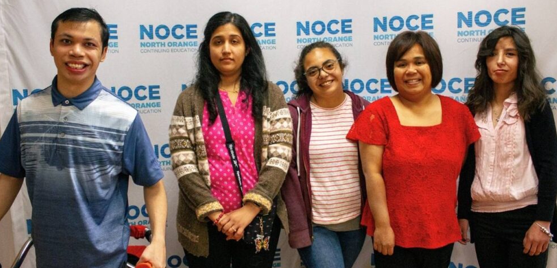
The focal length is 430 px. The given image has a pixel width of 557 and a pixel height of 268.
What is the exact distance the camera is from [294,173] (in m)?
2.11

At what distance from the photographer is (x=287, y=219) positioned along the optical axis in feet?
6.77

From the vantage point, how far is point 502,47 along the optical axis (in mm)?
2141

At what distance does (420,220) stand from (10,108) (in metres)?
2.39

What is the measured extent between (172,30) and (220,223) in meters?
1.37

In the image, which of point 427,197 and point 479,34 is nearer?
point 427,197

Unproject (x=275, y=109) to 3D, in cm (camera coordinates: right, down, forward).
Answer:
(-1, -12, 203)

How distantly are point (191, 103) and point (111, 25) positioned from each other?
3.36ft

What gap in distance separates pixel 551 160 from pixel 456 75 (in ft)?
3.01

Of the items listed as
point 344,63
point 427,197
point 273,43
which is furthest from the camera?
point 273,43

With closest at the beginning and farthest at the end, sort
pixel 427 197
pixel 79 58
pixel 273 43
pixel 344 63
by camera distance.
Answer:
pixel 79 58 < pixel 427 197 < pixel 344 63 < pixel 273 43

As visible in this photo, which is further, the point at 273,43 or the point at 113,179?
the point at 273,43

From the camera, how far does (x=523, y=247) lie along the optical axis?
2046 mm

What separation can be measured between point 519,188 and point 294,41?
5.00ft

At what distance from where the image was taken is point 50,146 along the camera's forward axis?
152 centimetres

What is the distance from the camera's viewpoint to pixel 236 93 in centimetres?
206

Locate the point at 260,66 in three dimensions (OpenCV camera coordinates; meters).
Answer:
(-0.09, -0.34, 2.11)

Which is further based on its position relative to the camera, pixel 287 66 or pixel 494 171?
pixel 287 66

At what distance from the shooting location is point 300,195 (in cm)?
211

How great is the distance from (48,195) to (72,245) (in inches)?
7.8

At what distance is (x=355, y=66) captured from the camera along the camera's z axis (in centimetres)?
280

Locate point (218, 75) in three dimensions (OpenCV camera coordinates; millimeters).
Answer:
(-294, -286, 2098)

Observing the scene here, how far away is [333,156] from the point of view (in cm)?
208
